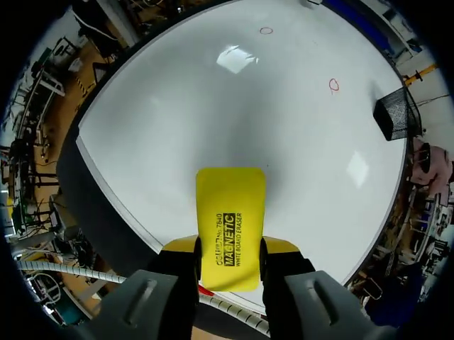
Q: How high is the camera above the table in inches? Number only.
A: 6.5
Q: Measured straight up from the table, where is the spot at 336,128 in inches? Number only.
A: 0.0
